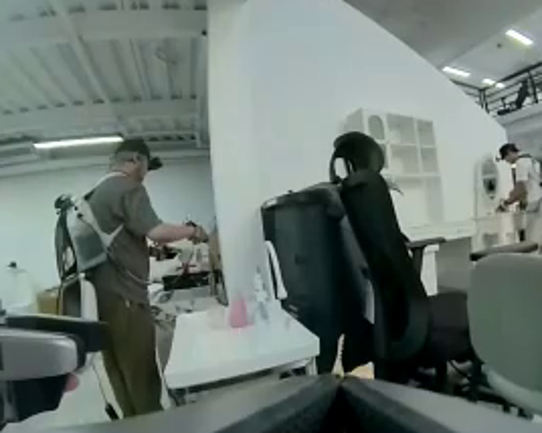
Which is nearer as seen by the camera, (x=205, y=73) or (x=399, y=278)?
(x=399, y=278)

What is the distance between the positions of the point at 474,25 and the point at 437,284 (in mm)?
5499

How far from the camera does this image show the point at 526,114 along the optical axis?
13.323 feet

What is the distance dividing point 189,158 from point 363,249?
3410 mm

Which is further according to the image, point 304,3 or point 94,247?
point 304,3

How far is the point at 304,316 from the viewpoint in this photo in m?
1.40

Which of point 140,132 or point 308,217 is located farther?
point 140,132

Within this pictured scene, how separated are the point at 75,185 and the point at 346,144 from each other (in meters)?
4.13

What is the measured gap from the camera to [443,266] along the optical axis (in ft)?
7.82

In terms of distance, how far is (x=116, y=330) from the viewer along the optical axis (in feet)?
4.71

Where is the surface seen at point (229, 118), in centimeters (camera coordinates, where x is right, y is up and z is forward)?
(-24.8, 56.3, 175.1)

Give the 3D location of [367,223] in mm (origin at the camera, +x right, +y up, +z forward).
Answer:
(301, -21, 928)

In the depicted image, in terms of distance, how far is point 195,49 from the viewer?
263.5 centimetres

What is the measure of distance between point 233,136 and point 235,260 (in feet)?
2.29

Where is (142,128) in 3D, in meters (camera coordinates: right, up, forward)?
(-1.688, 1.135, 3.910)

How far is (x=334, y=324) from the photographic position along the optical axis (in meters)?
1.30

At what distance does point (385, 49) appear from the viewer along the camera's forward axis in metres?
2.94

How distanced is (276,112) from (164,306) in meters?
1.70

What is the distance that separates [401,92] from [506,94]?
3.93 metres

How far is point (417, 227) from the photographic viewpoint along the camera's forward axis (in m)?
2.72

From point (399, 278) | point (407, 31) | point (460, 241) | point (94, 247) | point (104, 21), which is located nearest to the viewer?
point (399, 278)

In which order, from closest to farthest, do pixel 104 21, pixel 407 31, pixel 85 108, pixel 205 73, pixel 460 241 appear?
pixel 104 21 → pixel 460 241 → pixel 205 73 → pixel 85 108 → pixel 407 31

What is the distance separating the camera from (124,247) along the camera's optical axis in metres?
1.45
